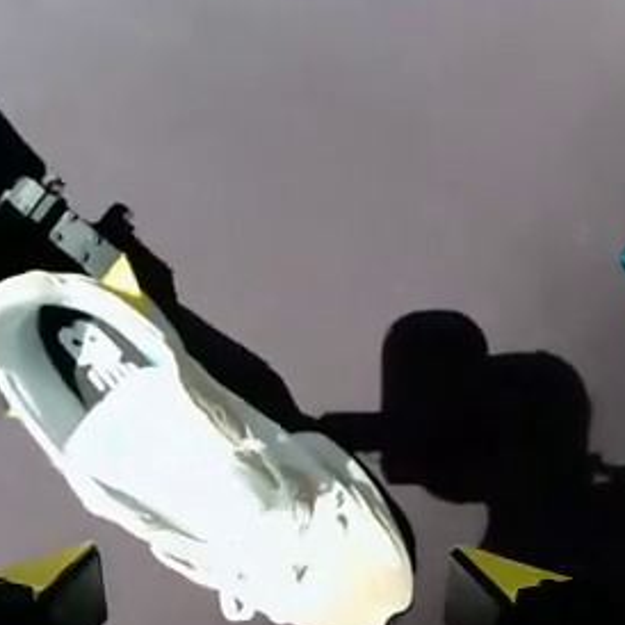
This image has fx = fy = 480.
Lengthwise, the tongue comes in at around 3.3 inches.
